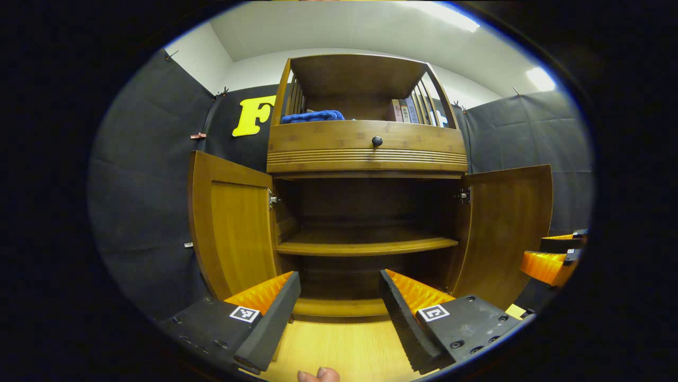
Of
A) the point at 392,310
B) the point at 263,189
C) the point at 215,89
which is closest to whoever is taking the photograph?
the point at 392,310

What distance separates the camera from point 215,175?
17.8 centimetres

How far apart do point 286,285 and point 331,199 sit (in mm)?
654

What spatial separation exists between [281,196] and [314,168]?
0.173 m

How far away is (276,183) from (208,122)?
0.910m

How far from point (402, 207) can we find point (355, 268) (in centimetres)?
41.5

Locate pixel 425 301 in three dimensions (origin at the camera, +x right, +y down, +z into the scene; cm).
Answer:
(5.7, 8.0, 7.9)

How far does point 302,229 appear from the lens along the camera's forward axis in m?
0.692

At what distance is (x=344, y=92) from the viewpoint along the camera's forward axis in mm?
766

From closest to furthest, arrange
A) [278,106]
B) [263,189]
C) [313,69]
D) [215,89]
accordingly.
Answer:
[263,189] → [278,106] → [313,69] → [215,89]

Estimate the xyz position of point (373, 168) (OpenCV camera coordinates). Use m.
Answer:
(0.086, -0.069, 0.401)

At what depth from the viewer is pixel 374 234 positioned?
0.580 meters

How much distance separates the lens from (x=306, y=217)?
761 millimetres

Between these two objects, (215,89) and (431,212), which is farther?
(215,89)

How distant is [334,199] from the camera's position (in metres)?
0.765

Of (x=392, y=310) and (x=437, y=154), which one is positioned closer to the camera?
(x=392, y=310)

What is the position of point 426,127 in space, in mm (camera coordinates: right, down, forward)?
(246, -210, 396)

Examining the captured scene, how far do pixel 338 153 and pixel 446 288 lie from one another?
0.587 meters

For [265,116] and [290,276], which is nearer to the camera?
[290,276]

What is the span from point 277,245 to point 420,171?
457mm

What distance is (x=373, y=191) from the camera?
0.762m

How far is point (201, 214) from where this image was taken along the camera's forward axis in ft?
0.483

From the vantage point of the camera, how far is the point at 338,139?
0.412 m
